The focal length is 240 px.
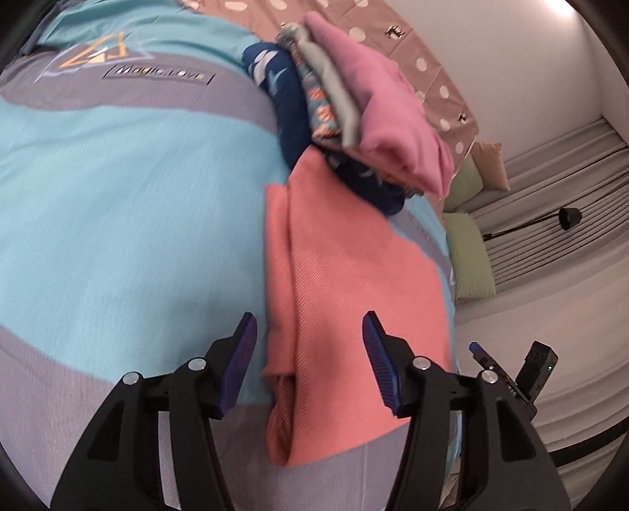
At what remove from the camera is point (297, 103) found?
22.3 centimetres

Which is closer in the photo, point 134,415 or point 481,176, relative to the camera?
point 134,415

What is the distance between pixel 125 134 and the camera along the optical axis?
0.480ft

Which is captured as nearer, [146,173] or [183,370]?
[183,370]

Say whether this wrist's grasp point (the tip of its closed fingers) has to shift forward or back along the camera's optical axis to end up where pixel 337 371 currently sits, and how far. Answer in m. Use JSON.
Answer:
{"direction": "forward", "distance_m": 0.036}

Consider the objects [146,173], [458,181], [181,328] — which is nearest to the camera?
[181,328]

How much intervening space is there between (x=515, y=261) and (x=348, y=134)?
1.485 m

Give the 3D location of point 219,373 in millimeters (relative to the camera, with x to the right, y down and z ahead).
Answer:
(-31, 39, 71)

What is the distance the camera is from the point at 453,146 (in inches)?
40.11

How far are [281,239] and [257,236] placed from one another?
0.019m

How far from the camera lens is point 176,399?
0.176 ft

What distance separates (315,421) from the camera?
135 millimetres

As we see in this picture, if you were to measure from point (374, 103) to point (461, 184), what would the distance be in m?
1.398

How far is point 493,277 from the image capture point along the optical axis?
114.9 centimetres

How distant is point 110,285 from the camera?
105mm

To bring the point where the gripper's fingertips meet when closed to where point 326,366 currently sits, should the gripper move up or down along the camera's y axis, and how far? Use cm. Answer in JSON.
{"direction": "down", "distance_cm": 4.4}

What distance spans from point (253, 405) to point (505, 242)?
1.612 meters

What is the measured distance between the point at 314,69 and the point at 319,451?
329 mm

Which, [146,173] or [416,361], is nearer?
[416,361]

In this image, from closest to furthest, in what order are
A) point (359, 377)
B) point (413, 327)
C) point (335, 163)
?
point (359, 377), point (335, 163), point (413, 327)

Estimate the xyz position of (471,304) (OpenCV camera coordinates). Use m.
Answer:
(0.967, 0.288, 1.214)

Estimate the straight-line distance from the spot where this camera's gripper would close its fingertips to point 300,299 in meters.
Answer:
0.033

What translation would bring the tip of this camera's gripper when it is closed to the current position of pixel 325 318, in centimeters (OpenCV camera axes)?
(1.1, 1.1, 4.6)

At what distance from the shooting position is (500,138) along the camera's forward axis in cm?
107.2

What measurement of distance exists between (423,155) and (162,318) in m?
0.236

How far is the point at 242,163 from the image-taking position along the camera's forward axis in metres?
0.194

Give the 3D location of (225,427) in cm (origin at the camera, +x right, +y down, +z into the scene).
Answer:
(-5.3, 10.3, 11.3)
